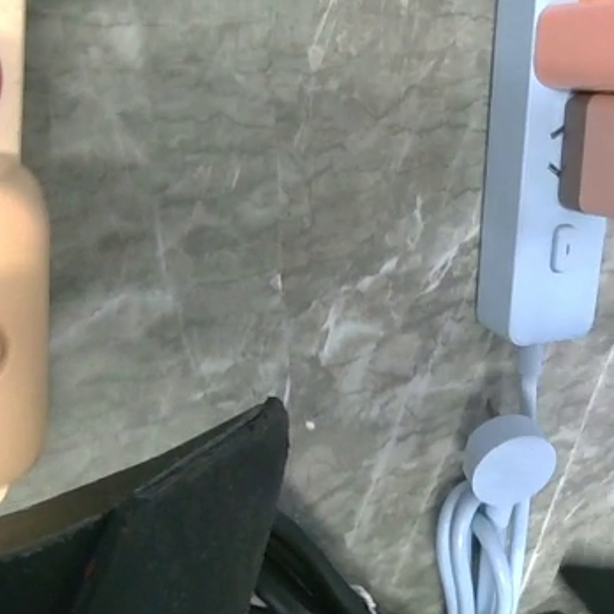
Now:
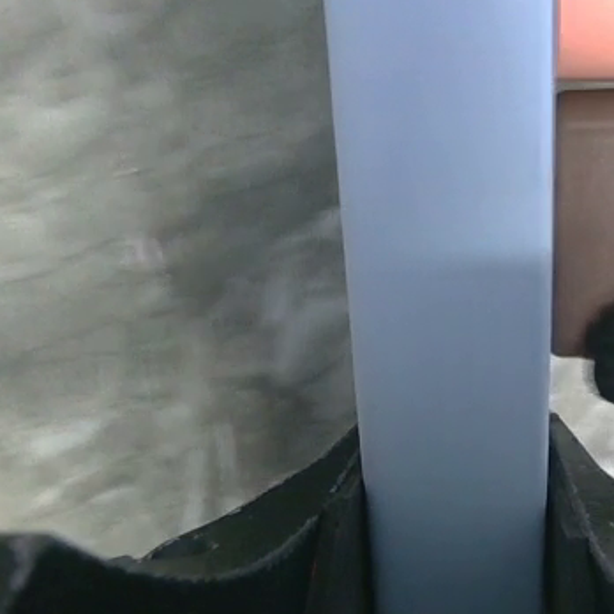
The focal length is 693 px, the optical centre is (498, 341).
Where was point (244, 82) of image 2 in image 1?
[341, 209]
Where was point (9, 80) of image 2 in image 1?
[246, 195]
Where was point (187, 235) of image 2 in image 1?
[298, 276]
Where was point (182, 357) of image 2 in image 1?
[280, 337]
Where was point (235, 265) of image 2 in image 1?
[316, 295]
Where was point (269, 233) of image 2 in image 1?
[335, 282]
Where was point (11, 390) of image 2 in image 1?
[201, 335]
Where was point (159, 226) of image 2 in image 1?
[287, 269]
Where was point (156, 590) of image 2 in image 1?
on the gripper
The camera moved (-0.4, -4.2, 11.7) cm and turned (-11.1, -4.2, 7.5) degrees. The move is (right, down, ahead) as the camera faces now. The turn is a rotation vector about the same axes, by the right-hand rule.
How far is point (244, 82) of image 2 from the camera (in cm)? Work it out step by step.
Match in image 1: (341, 209)
Lens distortion: small
Corrected for the turn = (341, 209) rotated by (11.1, 4.2, -7.5) degrees = (361, 86)
Parallax in x = 361 - 244 = 117 px
Pixels from centre = 361 - 498 = -137 px
Depth = (focal length * move right - pixels from centre * move ahead) / parallax = (693 * (-0.4) - (-137) * 11.7) / 117 = (-277.2 - (-1602.9)) / 117 = 1325.7 / 117 = 11.3 cm
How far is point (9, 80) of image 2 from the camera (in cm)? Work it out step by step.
Match in image 1: (246, 195)
Lens distortion: too large to triangulate
Depth: about 9.6 cm
